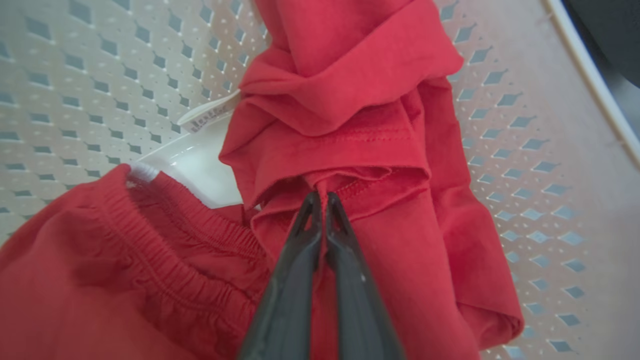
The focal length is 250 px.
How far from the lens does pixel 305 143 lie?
104 mm

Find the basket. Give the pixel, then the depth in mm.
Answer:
(75, 75), 78 mm

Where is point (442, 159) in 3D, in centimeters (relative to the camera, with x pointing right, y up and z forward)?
(6.7, 1.7, 13.2)

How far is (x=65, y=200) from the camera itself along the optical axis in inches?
4.07

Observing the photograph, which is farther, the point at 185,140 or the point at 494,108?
the point at 185,140

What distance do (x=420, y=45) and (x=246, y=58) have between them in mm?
83

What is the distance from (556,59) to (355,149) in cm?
8.6

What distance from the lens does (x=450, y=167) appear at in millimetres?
132

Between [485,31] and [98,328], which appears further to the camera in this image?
[485,31]

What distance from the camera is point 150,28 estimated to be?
82 millimetres

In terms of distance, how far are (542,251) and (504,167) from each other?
4.9 cm

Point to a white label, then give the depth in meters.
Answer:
[207,115], 0.138 meters

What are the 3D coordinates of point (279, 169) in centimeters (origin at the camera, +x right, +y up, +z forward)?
(-1.8, 0.9, 10.4)

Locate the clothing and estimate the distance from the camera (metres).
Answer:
(350, 99), 0.090 metres

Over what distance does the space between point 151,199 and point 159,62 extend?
6.6cm

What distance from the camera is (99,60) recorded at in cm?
7.9

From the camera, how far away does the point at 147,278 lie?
0.317ft

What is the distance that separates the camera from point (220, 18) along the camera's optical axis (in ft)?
0.309

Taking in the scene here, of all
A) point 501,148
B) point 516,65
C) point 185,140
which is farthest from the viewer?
point 185,140

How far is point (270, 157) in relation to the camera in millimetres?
109
